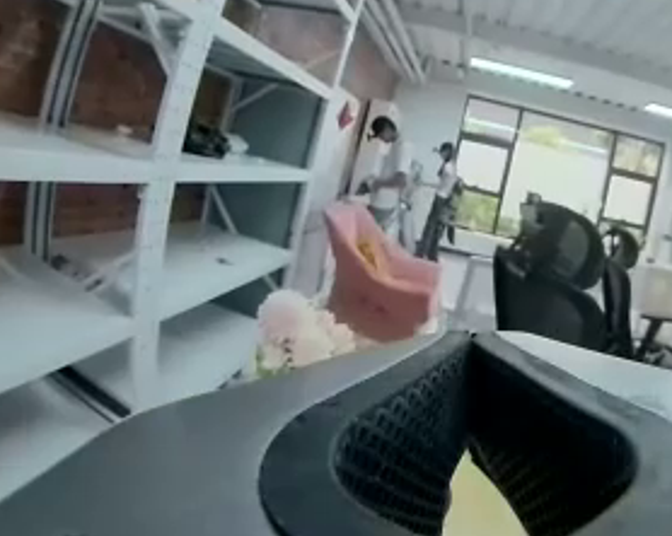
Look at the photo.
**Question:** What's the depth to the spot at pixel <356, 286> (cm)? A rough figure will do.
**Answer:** About 191 cm from the camera.

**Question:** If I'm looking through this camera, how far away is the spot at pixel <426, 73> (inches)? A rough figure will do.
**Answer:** It's roughly 172 in from the lens.

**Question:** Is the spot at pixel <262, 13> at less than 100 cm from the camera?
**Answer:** No

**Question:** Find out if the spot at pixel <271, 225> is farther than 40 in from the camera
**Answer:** Yes

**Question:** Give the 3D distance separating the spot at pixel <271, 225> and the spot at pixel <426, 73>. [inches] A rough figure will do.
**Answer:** Straight line: 143 in.

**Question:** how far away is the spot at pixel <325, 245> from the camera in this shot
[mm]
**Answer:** Somewhere near 2540 mm.

